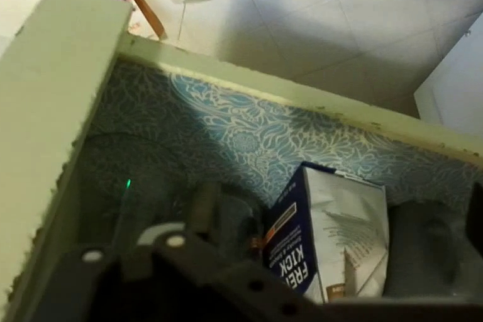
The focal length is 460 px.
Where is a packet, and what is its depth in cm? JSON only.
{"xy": [349, 228], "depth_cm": 30.3}
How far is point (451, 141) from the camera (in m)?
0.329
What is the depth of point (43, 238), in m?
0.177
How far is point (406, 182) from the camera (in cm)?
35.4
